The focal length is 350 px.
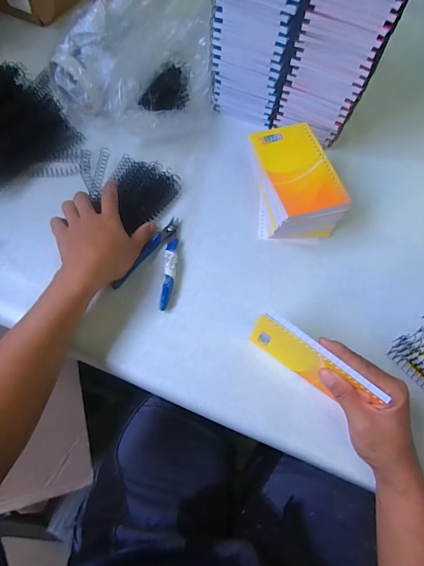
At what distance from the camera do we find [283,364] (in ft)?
1.25

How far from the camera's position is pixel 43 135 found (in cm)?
49.3

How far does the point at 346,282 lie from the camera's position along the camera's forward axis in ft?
1.42

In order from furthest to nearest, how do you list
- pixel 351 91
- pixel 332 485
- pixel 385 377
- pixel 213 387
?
pixel 332 485, pixel 351 91, pixel 213 387, pixel 385 377

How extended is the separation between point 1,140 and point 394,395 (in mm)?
548

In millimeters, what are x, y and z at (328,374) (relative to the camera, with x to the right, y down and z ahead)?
(108, 85, 323)

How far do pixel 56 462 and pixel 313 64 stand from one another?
0.63 meters

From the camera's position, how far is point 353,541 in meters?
0.42

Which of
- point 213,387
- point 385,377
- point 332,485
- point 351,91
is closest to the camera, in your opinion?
point 385,377

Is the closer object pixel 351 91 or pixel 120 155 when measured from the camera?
pixel 351 91

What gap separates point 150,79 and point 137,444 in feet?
1.70

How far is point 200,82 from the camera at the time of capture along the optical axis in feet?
1.68

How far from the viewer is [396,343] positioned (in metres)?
0.38

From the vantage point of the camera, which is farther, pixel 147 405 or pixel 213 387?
pixel 147 405

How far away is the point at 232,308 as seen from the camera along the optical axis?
0.41 metres

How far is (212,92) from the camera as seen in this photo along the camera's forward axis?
0.52 meters

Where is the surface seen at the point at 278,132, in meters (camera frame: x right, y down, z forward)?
(0.084, -0.188, 0.435)

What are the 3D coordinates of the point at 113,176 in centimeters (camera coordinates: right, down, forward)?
(-13.4, -14.5, 47.0)

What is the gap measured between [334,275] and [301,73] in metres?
0.26

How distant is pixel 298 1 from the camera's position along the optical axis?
14.47 inches

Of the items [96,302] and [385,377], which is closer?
[385,377]

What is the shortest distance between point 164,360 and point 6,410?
0.15m

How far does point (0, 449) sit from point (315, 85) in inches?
20.73
